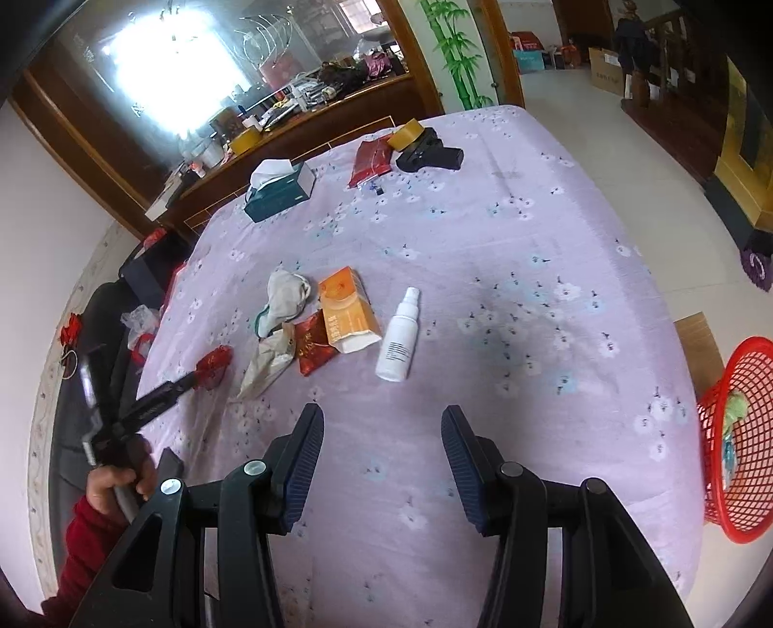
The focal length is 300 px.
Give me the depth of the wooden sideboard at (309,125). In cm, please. I'd estimate 69.6 cm.
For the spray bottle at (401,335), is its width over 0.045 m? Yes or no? No
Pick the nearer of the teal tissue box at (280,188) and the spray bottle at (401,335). Looks like the spray bottle.
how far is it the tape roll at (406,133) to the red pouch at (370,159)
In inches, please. Around 3.4 in, point to point.
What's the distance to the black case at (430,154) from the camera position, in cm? Roughly 42.2 cm.
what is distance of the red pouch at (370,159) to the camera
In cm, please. The depth is 49.3 cm.
